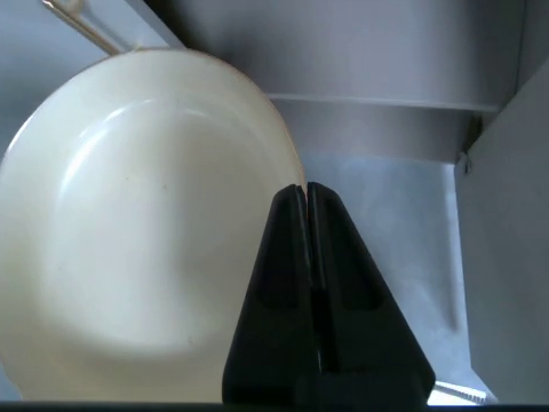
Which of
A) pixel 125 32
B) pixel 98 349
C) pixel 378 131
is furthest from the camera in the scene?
pixel 378 131

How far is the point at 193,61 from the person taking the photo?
0.156 m

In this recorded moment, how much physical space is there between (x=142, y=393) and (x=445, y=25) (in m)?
0.546

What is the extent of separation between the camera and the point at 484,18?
0.478 metres

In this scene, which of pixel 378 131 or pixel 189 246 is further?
pixel 378 131

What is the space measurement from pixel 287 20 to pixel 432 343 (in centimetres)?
73.6

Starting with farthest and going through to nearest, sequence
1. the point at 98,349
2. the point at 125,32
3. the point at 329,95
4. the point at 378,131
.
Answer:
the point at 378,131 → the point at 329,95 → the point at 125,32 → the point at 98,349

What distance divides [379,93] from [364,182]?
428mm

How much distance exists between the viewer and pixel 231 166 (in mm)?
169

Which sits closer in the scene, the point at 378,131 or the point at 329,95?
the point at 329,95

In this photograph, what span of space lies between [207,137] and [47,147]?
2.93 inches

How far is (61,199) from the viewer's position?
0.180 m

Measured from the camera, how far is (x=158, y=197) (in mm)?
180

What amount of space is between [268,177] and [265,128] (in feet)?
0.069

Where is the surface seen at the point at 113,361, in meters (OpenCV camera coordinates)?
(-0.069, 0.067, 0.162)

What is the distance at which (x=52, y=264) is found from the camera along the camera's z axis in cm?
17.4

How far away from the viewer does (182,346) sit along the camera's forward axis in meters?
0.163

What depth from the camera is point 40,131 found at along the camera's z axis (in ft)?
0.557

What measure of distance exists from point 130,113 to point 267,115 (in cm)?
7.6

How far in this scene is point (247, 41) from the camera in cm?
57.0

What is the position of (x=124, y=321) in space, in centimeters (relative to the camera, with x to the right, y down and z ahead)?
(-6.8, 5.2, 17.0)

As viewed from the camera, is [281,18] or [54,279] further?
[281,18]

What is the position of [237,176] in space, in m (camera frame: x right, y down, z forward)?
(-0.017, -0.013, 0.167)
